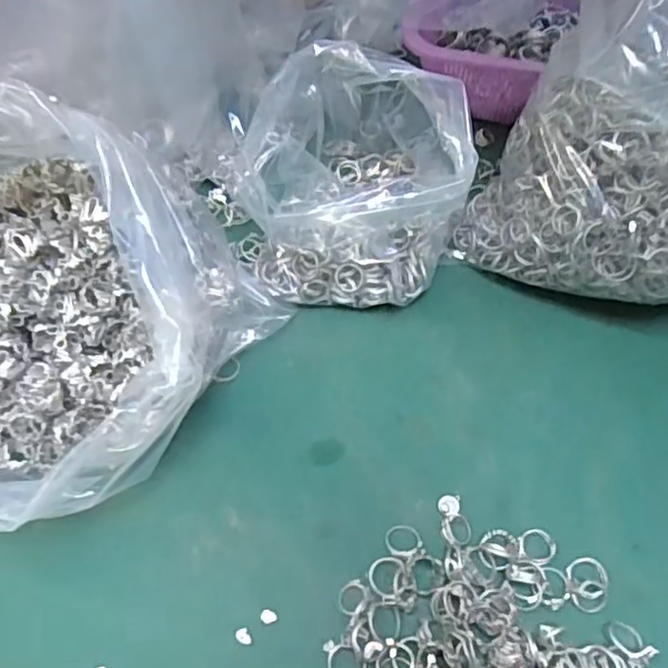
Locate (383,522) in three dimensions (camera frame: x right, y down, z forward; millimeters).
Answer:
(30, 112, 386)

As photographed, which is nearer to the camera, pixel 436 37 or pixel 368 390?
pixel 368 390

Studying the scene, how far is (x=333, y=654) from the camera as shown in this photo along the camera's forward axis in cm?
33.9

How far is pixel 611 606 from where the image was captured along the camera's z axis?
1.185 feet

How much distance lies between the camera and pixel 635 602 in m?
0.366

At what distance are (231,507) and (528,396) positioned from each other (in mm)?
210

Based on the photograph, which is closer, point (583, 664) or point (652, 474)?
point (583, 664)

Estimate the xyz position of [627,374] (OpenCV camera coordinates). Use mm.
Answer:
(204, 28, 452)

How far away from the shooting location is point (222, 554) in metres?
0.373

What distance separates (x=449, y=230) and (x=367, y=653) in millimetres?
298

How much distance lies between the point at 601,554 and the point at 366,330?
8.04 inches

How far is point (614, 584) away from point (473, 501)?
89mm

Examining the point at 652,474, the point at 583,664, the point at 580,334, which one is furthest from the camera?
the point at 580,334

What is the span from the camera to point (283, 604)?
356 millimetres

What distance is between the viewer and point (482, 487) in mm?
398

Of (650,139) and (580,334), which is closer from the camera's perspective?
(650,139)

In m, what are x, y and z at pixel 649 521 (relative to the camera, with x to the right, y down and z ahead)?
(0.193, 0.115, 0.398)

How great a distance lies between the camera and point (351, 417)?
0.425 m

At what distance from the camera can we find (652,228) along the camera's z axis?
1.260 ft

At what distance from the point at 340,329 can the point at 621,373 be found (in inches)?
7.80

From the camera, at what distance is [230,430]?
0.415 meters

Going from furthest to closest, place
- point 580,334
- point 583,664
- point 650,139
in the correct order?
point 580,334 > point 650,139 > point 583,664

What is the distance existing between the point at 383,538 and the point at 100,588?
16.1cm
